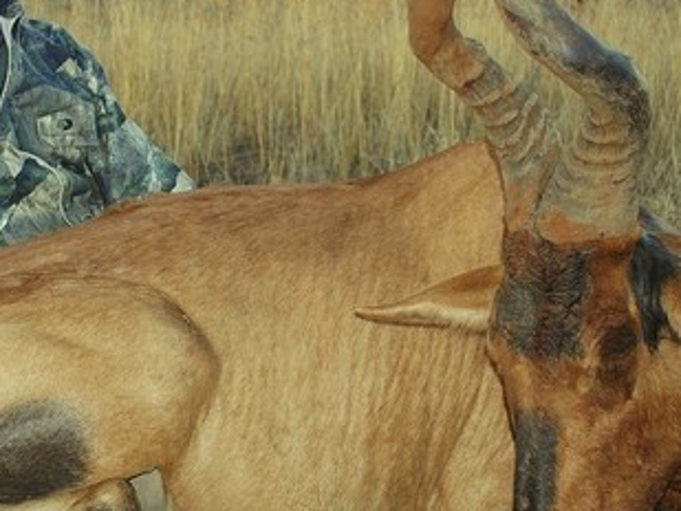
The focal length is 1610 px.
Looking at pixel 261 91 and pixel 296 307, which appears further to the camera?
pixel 261 91

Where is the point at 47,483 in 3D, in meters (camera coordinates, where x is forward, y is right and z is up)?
(4.26, -0.78, -0.61)

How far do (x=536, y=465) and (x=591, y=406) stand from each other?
0.19m

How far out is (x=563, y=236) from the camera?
369 centimetres

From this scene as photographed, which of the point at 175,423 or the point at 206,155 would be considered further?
the point at 206,155

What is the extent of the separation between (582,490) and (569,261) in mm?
530

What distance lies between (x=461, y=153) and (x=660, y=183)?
16.1 ft

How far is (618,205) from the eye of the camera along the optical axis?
3685 millimetres

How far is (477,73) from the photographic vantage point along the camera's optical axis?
3.90 meters

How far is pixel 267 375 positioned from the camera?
178 inches

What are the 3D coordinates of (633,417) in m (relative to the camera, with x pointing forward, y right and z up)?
(3.77, 0.67, -0.37)

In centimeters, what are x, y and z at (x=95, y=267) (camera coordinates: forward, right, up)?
(460, -70, -3)

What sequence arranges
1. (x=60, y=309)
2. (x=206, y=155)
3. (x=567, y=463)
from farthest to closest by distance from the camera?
(x=206, y=155) > (x=60, y=309) > (x=567, y=463)

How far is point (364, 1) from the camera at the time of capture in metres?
14.4

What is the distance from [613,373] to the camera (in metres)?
3.72

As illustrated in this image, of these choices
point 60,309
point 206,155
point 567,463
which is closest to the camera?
point 567,463

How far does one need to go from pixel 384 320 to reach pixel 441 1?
84 cm

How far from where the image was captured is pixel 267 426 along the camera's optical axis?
4.49 meters

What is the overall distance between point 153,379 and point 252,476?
1.36 feet

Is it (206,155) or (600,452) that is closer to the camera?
(600,452)

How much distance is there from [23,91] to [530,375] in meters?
2.96

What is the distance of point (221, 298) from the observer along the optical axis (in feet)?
14.9

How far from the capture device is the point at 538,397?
374cm
